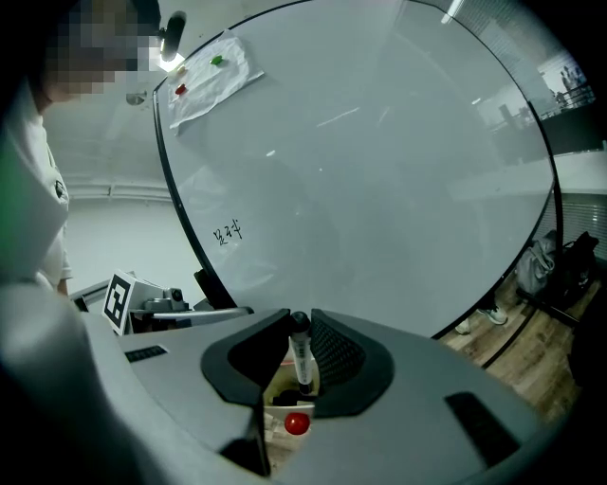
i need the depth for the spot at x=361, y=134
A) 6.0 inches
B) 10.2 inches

A

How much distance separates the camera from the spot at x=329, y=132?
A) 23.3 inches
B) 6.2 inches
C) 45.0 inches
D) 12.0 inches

B

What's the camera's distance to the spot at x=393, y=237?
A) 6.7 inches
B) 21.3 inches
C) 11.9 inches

A

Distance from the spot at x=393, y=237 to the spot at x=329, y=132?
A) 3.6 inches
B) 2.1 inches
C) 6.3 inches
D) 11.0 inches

C

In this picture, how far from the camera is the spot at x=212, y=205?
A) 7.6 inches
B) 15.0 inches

A

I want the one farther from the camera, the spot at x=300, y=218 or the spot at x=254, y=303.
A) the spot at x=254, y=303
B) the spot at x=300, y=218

A

